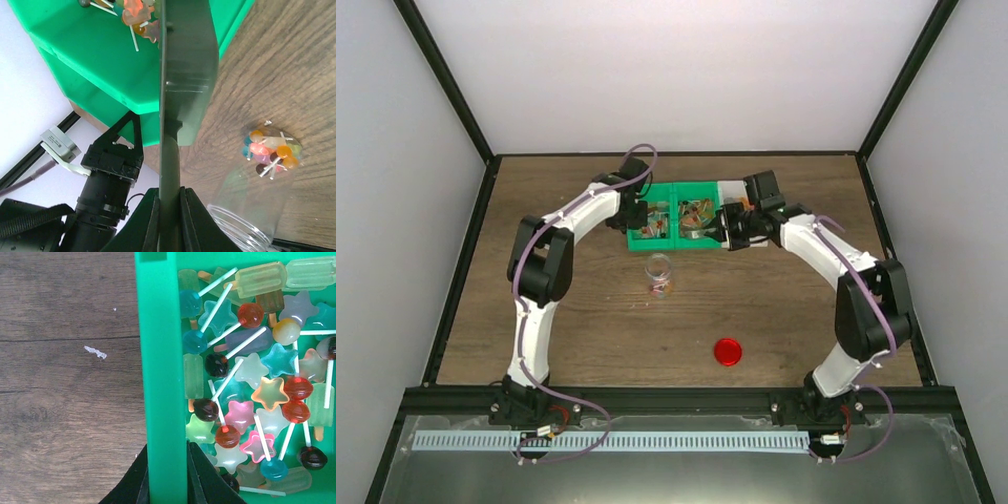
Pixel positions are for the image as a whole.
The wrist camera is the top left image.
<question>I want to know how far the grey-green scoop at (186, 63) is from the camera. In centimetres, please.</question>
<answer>7.9 cm</answer>
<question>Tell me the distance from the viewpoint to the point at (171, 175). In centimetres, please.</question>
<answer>8.4 cm</answer>
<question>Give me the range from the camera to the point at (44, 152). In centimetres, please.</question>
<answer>71.6 cm</answer>
